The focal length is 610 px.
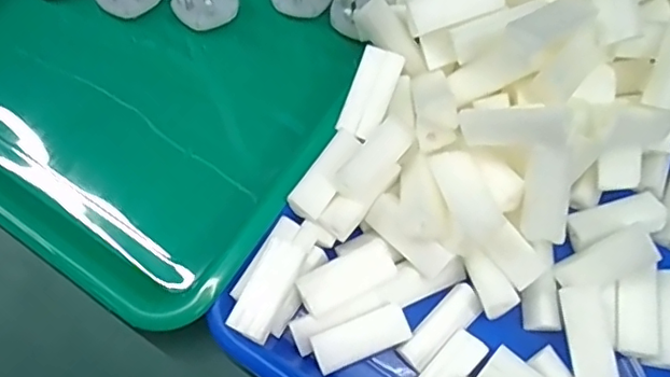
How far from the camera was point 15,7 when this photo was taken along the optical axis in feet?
1.211

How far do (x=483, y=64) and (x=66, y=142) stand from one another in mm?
298

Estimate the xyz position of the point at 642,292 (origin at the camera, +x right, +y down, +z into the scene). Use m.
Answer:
(0.147, 0.050, 0.289)

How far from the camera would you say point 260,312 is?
26.1 cm

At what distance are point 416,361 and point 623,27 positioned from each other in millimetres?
177

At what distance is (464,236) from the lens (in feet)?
0.898

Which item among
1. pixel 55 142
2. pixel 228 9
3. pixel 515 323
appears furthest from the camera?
pixel 55 142

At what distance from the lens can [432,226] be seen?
0.273 m

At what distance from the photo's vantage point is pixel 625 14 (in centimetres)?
26.9

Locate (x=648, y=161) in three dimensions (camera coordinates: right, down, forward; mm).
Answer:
(165, -14, 318)

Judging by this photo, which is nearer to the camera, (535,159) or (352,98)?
(535,159)

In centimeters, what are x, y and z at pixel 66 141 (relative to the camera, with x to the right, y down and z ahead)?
(-19.0, -3.3, 43.0)

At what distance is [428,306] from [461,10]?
0.144m

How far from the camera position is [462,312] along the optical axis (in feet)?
0.952

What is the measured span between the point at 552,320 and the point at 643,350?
4.4 centimetres

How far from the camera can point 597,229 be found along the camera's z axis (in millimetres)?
303

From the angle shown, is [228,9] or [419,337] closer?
[419,337]

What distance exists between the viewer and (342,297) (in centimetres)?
28.3

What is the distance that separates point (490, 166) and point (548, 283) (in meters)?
0.063

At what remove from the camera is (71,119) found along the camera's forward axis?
0.425 meters

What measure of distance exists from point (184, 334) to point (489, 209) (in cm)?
16.0

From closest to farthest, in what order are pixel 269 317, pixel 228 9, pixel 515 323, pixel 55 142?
pixel 269 317 < pixel 515 323 < pixel 228 9 < pixel 55 142
